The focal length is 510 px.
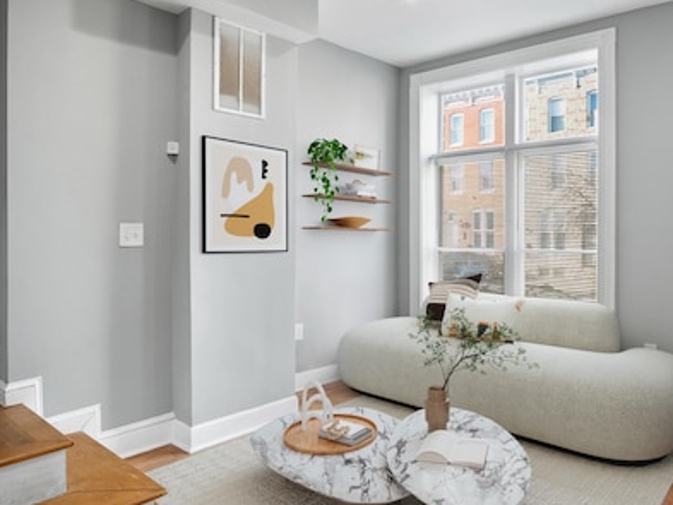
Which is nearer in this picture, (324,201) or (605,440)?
(605,440)

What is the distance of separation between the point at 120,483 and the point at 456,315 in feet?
7.39

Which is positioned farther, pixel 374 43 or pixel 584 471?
pixel 374 43

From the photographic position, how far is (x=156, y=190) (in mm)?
3139

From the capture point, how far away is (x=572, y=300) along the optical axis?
3.67m

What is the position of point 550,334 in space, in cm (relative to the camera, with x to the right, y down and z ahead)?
(147, 56, 337)

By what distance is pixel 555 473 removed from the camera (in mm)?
2590

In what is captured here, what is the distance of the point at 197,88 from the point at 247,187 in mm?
630

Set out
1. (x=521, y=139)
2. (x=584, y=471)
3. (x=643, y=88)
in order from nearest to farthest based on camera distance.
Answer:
(x=584, y=471) → (x=643, y=88) → (x=521, y=139)

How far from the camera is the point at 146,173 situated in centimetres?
310

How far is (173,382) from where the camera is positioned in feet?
10.7

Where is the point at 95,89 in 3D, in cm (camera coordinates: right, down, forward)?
(-124, -86, 290)

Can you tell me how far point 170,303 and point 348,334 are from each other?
1.42 meters

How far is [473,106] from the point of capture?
4395 mm

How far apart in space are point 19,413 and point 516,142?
3630mm

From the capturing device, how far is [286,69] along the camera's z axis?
135 inches

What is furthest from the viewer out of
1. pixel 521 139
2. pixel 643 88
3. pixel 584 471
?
pixel 521 139

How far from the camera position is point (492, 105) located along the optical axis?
14.0 ft

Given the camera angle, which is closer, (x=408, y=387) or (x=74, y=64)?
(x=74, y=64)

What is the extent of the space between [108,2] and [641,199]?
134 inches

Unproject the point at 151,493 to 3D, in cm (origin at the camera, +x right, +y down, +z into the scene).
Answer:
(-72, 96, 224)

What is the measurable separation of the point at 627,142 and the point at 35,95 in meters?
3.47

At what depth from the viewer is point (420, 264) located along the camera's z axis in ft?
14.9
